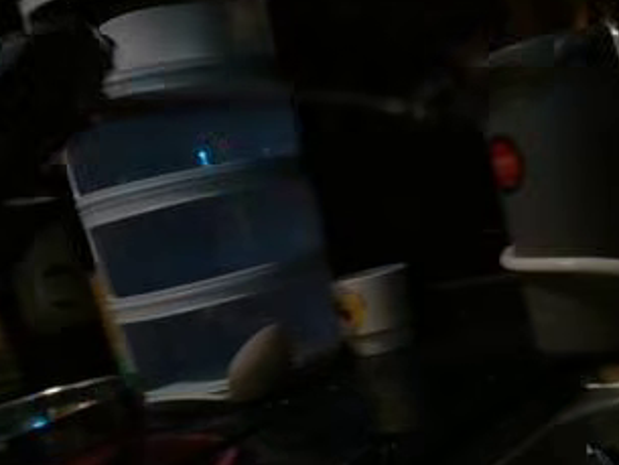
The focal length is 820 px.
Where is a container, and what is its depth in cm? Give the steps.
Position in the image: (183, 334)
Edge pixels: (128, 357), (331, 308)
Size in pixels = sqrt((331 - 128)**2 + (357 - 308)**2) = 209 px
True size ~ 19.2 cm
Depth = focal length * true size / size in pixels = 820 * 19.2 / 209 = 75.3 cm
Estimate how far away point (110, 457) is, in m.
0.44
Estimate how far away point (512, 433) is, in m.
0.50
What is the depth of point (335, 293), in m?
0.76
